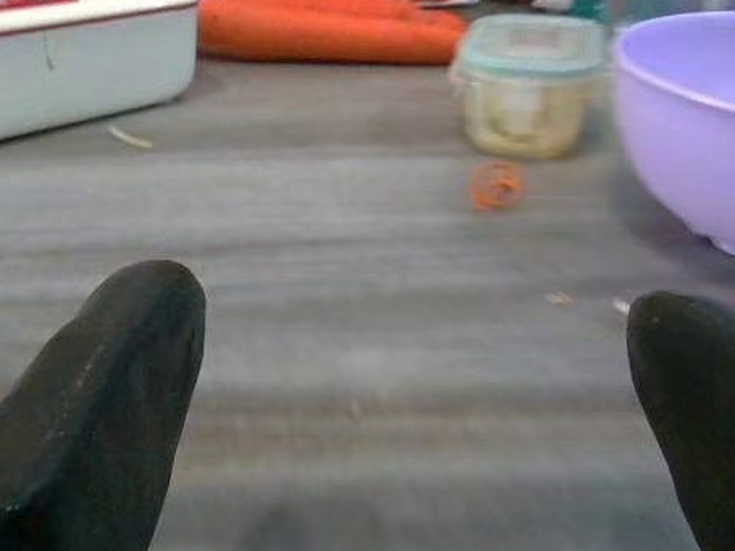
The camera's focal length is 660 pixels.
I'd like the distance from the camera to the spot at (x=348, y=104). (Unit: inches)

Around 13.0 in.

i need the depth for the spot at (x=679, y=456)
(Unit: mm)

Estimated at 87 mm.

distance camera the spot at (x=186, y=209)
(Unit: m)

Roughly 0.244 m.

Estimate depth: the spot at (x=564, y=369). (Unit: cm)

The camera is 16.8 cm from the spot at (x=564, y=369).

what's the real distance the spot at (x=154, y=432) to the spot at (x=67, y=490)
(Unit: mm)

roughly 21 mm

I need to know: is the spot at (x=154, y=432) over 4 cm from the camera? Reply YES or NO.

YES.

